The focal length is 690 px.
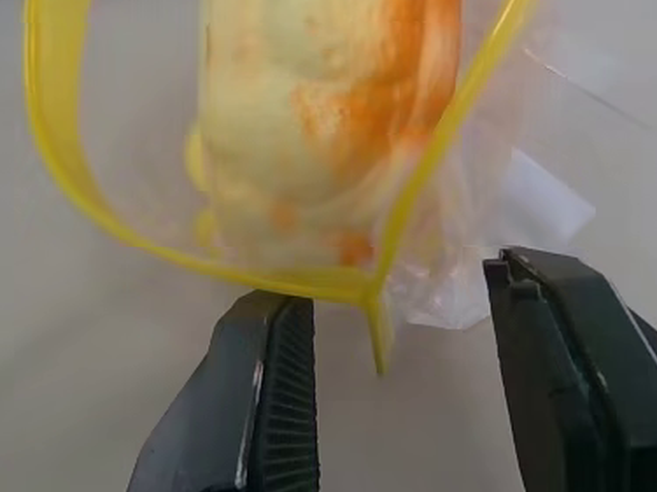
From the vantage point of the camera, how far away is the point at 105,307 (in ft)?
0.451

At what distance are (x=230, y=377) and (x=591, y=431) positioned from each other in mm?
35

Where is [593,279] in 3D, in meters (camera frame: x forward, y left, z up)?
(0.077, -0.030, -0.004)

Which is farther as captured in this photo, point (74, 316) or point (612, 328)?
point (74, 316)

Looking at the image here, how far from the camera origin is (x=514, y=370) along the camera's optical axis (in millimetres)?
83

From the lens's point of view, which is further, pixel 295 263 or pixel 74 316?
pixel 74 316

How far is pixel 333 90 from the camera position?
0.238ft

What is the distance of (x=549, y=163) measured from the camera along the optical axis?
0.660 feet

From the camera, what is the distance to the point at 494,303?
89mm

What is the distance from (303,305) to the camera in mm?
89

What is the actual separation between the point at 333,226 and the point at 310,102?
0.016 metres

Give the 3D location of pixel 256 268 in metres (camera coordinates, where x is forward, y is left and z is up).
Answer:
(0.089, 0.009, -0.003)

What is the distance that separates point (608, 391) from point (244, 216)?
1.71 inches

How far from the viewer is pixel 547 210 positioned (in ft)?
0.594

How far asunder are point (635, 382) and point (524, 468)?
21mm

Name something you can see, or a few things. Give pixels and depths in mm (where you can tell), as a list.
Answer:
- yellow strip (55, 149)
- orange snack (335, 28): 71 mm

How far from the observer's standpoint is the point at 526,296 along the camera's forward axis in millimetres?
79
